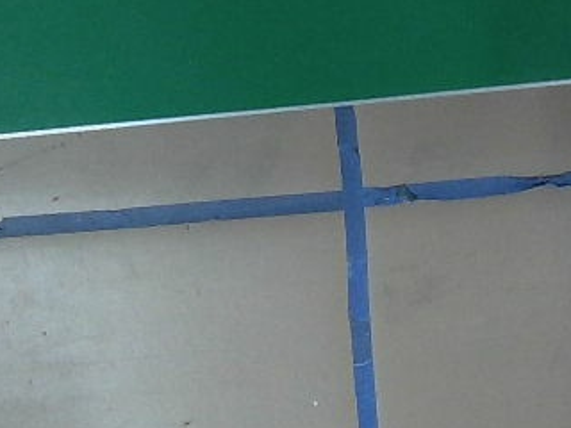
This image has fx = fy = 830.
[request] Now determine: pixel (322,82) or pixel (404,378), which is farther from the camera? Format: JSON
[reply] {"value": "pixel (404,378)"}
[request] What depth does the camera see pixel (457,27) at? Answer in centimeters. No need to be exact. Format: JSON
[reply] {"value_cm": 33}
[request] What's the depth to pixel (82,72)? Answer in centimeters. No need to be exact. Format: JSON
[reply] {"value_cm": 33}
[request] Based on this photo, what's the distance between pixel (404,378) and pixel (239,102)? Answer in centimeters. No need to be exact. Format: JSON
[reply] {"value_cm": 18}
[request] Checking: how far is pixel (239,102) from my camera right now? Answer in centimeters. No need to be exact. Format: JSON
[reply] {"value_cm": 33}
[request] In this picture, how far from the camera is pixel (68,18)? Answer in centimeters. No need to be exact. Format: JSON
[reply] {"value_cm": 33}
